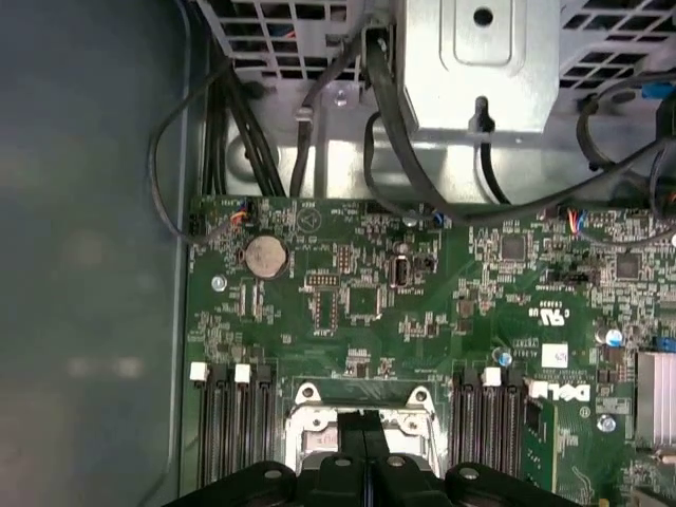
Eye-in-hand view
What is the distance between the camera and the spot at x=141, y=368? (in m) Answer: 0.170 m
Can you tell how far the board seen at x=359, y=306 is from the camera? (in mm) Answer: 209 mm
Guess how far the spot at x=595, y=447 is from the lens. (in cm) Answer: 20.6 cm
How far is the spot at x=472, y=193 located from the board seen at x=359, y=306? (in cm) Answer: 8.5 cm
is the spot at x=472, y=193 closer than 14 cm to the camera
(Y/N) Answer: N
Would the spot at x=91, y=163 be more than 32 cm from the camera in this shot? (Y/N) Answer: N
